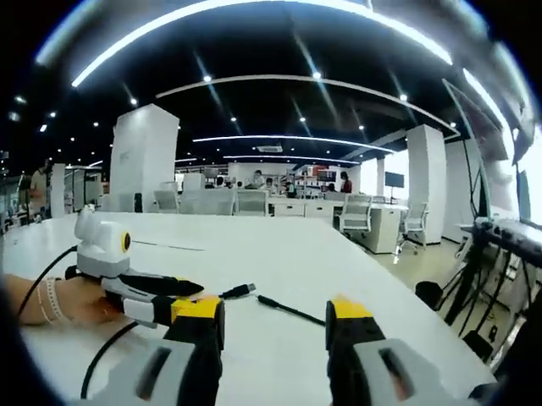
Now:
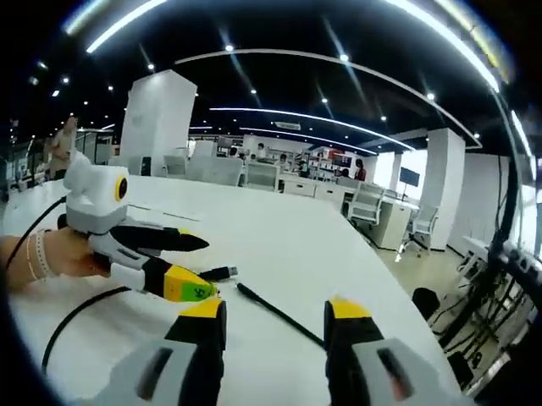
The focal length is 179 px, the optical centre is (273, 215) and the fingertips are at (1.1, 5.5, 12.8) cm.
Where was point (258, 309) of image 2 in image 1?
[278, 314]
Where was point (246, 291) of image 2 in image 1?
[266, 300]
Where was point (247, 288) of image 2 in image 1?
[267, 298]
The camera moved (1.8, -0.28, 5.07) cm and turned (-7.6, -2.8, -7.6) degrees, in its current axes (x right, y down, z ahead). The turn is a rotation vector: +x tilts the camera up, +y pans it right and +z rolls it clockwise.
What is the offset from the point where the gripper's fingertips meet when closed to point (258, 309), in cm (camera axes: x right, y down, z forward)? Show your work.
In image 1: (278, 314)
Lens distortion: too large to triangulate
Depth by eye: about 18.8 cm
Right of the camera: about -1.7 cm
Down from the camera: about 11.1 cm
From the fingertips = (right, down, depth) - fingertips = (-1.7, 11.1, 18.8) - (1.1, 5.5, 12.8) = (-2.8, 5.6, 6.0) cm
Would closing now pinch that exact spot? no
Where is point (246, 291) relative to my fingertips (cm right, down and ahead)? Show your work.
In image 1: (266, 300)
Lens distortion: too large to triangulate
Depth by eye: about 20.4 cm
Right of the camera: about -3.2 cm
Down from the camera: about 9.3 cm
From the fingertips = (right, down, depth) - fingertips = (-3.2, 9.3, 20.4) - (1.1, 5.5, 12.8) = (-4.3, 3.8, 7.6) cm
Would closing now pinch that exact spot? no
